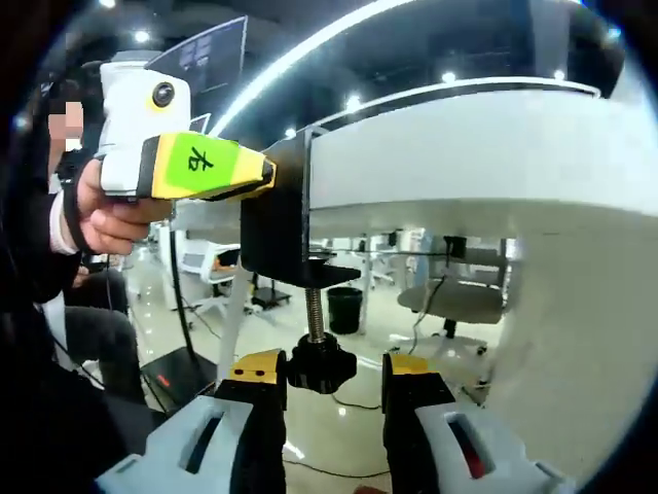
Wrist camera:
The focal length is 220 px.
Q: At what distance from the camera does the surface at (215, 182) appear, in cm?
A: The depth is 6.3 centimetres.
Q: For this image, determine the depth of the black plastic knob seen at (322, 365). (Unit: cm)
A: The depth is 9.4 centimetres.
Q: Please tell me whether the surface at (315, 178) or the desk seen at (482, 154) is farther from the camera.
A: The surface at (315, 178) is deeper.
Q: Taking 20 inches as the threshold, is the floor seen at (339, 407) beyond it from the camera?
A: Yes.
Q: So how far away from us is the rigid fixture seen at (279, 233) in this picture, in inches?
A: Around 3.0 inches.
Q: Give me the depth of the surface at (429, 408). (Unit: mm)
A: I'd estimate 53 millimetres.
